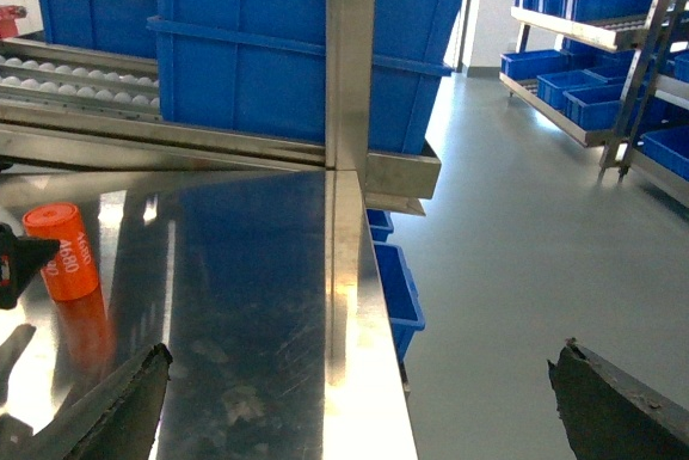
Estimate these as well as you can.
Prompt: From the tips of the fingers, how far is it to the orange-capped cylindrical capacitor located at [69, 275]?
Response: 42.1 centimeters

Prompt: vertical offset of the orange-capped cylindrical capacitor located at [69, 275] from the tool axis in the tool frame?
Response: 17.5 centimeters down

